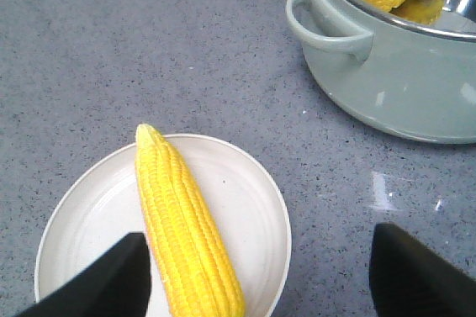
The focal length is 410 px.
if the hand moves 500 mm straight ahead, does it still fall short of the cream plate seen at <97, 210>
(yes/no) No
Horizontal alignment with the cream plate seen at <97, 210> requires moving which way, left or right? left
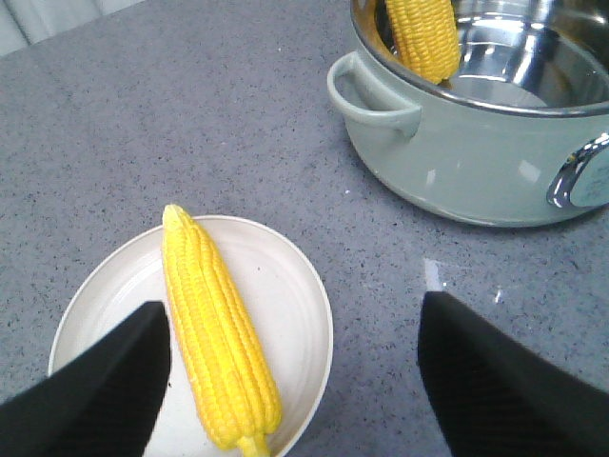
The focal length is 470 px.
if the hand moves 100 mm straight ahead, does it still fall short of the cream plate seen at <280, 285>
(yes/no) Yes
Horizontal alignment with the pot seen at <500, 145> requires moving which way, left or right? right
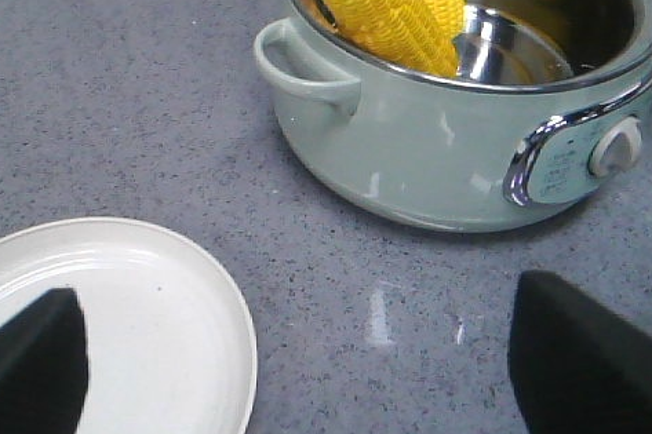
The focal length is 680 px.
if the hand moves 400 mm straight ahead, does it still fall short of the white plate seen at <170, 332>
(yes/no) No
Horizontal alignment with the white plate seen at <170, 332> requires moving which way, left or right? left
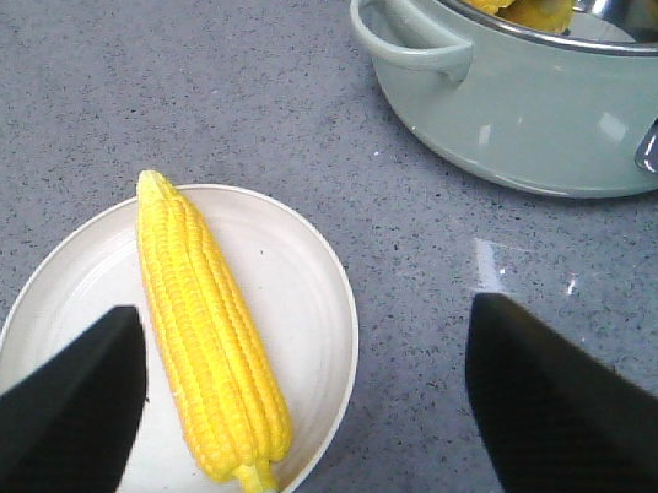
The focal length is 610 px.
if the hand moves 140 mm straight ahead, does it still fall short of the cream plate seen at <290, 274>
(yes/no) Yes
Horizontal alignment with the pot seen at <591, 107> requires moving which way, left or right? right
